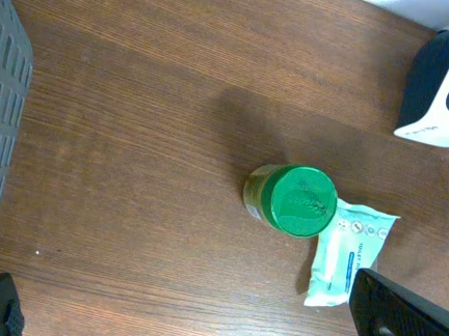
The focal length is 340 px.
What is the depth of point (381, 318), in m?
0.08
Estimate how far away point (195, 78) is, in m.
0.38
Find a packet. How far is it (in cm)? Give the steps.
Location: (350, 241)
Endpoints: (315, 305), (368, 207)
Apparent size = sqrt((368 - 315)^2 + (305 - 207)^2) = 111 px
Actual size ≈ 13.1 cm
Distance from the camera = focal length * actual size / apparent size = 340 * 13.1 / 111 = 40.1 cm
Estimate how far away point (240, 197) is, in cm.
38.9
